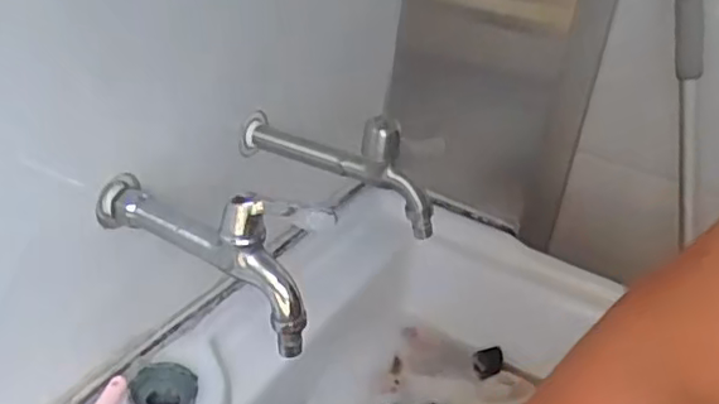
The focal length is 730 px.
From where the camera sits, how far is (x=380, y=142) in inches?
21.84

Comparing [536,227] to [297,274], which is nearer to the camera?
[297,274]

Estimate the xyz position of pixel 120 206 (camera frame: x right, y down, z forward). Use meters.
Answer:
(-0.163, 0.003, 0.495)

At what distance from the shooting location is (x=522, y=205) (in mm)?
1013

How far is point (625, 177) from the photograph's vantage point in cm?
100.3

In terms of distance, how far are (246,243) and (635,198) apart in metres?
0.72

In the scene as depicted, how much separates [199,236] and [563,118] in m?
0.65

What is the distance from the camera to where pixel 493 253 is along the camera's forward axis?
832 mm

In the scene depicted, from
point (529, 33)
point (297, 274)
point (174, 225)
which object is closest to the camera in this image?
point (174, 225)

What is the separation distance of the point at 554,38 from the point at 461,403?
25.14 inches

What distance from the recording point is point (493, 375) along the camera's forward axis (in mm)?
802

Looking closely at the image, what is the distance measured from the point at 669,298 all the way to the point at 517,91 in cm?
84.4

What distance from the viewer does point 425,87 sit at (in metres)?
1.09

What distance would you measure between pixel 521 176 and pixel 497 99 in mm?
198

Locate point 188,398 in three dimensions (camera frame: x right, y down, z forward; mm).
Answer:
(-129, 147, 548)

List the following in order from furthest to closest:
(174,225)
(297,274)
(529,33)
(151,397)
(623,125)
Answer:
1. (529,33)
2. (623,125)
3. (297,274)
4. (151,397)
5. (174,225)

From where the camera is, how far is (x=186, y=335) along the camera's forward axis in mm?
621

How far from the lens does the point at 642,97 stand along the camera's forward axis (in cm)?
98.4

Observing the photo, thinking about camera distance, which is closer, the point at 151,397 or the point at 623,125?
the point at 151,397

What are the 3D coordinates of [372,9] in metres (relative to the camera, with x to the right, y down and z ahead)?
(0.022, -0.313, 1.184)

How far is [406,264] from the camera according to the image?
0.83 meters

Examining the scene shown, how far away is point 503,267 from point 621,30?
36.9 centimetres

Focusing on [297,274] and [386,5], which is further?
[386,5]
